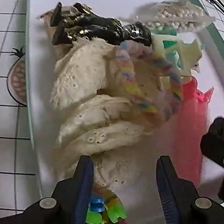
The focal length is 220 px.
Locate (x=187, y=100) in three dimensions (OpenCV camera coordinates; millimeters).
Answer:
(70, -11, 197)

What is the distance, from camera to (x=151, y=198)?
0.176 meters

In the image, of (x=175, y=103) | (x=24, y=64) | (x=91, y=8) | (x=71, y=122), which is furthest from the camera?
(x=91, y=8)

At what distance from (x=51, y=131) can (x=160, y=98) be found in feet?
0.302

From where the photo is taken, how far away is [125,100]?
15.5 cm

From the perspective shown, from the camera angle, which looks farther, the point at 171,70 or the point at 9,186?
the point at 171,70

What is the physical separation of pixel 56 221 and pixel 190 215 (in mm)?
48

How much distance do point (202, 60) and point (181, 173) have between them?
0.512 ft

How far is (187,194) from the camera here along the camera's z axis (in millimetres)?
83

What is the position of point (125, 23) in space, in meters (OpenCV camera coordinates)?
(0.016, -0.105, 0.248)

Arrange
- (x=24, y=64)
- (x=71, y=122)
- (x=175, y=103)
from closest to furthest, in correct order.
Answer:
1. (x=71, y=122)
2. (x=175, y=103)
3. (x=24, y=64)

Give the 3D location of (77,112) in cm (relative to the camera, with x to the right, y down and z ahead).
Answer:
(-2.3, 0.0, 14.4)

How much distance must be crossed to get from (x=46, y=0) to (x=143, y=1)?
0.132 meters

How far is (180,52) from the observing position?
0.670 feet

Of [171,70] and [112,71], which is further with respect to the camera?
[171,70]

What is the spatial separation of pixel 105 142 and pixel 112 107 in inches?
0.98

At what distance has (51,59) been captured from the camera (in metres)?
0.203

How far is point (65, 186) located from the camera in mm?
86

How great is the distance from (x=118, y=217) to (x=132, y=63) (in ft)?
0.348

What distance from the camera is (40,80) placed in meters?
0.192

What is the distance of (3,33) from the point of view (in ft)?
0.673

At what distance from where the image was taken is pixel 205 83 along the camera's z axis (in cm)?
24.3

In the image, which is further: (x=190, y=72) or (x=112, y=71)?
(x=190, y=72)
